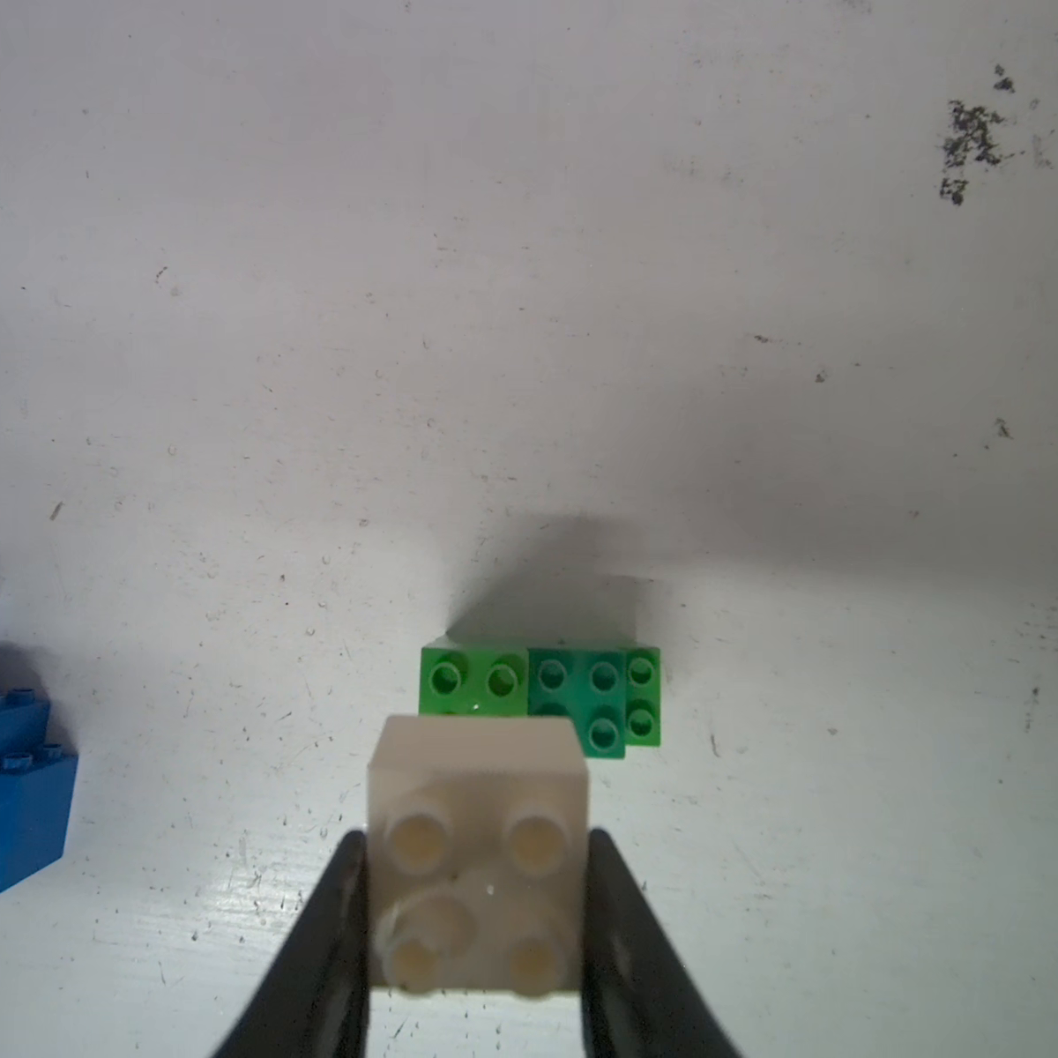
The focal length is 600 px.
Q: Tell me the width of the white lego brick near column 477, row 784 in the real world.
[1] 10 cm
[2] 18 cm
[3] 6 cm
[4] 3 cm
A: 4
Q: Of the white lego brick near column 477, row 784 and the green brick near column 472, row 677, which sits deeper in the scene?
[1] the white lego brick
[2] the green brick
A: 2
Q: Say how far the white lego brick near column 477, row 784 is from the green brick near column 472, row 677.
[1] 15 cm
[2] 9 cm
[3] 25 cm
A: 2
